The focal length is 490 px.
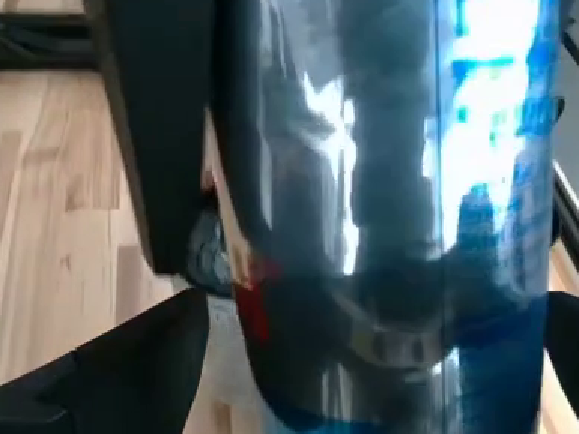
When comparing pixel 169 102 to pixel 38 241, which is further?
pixel 38 241

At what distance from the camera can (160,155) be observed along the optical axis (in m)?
0.074

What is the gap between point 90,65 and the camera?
0.530 m

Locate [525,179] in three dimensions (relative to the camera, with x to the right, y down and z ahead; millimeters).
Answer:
(34, -5, 67)

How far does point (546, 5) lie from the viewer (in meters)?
0.062

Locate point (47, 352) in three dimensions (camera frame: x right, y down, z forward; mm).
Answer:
(-171, 97, 365)

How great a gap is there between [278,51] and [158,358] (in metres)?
0.053

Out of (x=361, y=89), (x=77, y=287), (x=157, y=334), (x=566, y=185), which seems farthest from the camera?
(x=566, y=185)

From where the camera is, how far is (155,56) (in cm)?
6.4

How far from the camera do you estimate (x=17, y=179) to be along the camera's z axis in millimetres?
449

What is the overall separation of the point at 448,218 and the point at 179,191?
42 mm

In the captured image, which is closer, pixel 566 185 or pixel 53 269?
pixel 53 269

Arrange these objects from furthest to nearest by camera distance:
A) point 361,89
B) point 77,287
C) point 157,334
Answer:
1. point 77,287
2. point 157,334
3. point 361,89

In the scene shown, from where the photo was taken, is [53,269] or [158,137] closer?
[158,137]

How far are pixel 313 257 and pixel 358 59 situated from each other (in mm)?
28

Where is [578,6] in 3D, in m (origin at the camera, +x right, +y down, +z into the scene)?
(1.470, -1.076, 2.339)

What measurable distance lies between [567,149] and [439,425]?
1974 mm

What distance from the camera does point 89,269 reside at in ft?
1.329

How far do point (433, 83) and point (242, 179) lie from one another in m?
0.030

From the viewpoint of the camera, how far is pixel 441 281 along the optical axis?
68mm

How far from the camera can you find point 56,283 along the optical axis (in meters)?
0.396

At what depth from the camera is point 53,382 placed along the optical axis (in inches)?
2.65
